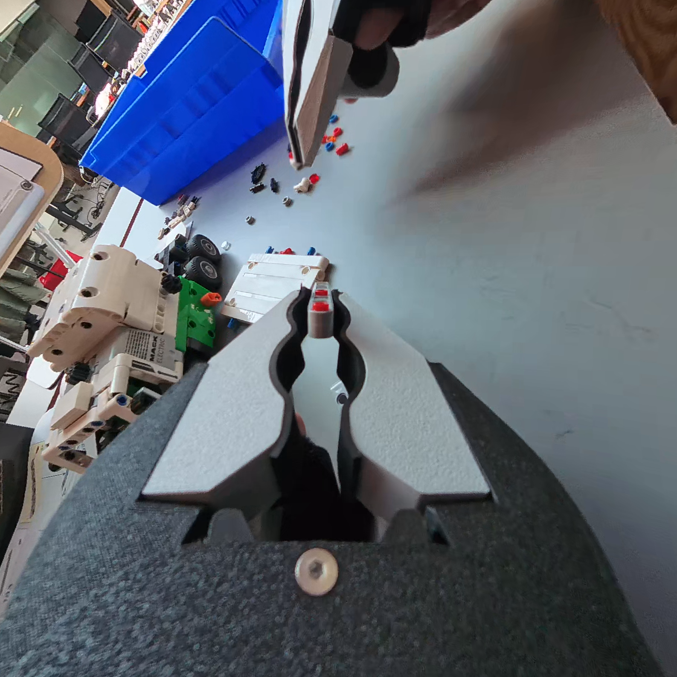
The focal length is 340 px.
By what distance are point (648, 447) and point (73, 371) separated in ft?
0.824

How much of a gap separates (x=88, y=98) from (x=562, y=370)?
5.759 m

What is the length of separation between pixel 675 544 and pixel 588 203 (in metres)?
0.124

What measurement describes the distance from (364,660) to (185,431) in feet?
0.173

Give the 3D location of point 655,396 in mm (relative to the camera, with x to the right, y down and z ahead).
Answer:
(99, 18, 113)

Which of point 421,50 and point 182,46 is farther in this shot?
point 182,46

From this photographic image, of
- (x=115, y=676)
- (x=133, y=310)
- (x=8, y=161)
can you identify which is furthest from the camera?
(x=8, y=161)

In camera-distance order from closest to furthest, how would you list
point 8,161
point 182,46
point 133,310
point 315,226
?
point 133,310 < point 315,226 < point 8,161 < point 182,46

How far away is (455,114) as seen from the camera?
0.714 feet

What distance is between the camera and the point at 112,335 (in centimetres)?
19.3

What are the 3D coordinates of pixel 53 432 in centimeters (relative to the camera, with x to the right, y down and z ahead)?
(-16.1, 5.3, 18.7)

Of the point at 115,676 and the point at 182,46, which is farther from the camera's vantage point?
the point at 182,46

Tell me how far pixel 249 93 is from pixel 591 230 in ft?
1.162

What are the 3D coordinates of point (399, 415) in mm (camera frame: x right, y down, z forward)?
(14, 18, 81)

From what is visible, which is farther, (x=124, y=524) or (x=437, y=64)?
(x=437, y=64)

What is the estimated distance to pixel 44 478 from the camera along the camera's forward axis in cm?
31.7

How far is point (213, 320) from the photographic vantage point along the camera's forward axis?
0.258 metres

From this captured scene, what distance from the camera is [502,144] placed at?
18.8 cm

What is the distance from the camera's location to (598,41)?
0.589 ft

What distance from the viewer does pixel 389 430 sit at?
7.8cm

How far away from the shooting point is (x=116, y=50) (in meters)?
3.064

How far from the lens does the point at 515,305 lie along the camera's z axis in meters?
0.149

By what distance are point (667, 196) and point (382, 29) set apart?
15.4 cm
